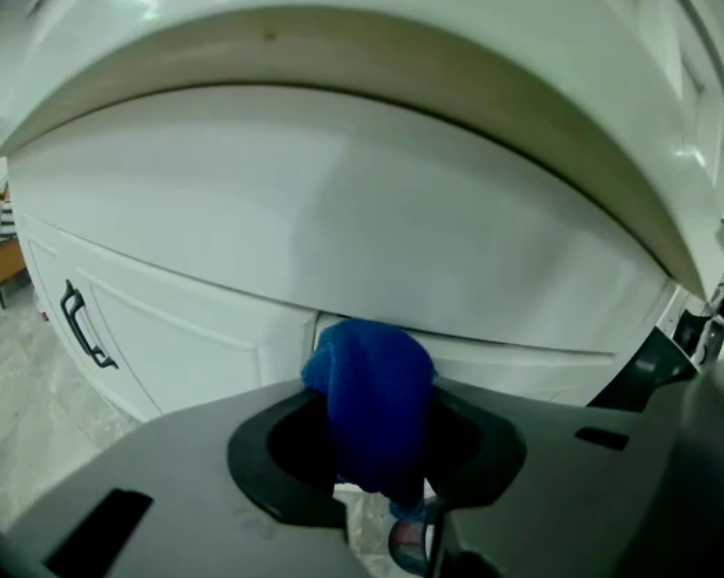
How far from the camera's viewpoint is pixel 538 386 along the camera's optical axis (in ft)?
0.427

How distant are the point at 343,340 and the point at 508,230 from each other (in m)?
0.084

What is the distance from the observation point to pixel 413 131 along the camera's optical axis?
0.059 metres

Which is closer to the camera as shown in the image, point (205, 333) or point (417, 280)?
point (417, 280)

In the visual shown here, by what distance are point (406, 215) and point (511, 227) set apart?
0.151ft

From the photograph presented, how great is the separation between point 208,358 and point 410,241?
0.153 metres

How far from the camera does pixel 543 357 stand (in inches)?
4.58

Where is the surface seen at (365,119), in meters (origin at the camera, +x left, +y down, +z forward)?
(-0.001, -0.057, 0.057)

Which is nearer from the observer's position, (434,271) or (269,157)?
(269,157)

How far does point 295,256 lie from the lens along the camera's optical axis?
0.086m

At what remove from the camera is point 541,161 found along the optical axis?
0.189ft

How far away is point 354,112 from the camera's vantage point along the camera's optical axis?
0.056m

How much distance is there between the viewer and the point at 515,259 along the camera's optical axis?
0.081 meters

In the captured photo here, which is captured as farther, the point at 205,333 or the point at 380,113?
the point at 205,333

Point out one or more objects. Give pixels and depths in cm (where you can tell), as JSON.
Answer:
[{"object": "white sink cabinet", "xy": [174, 325]}, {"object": "bunched blue cloth", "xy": [368, 399], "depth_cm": 7.4}]

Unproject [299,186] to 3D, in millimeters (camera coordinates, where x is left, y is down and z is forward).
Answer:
(24, -38, 71)

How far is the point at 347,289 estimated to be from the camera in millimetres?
94
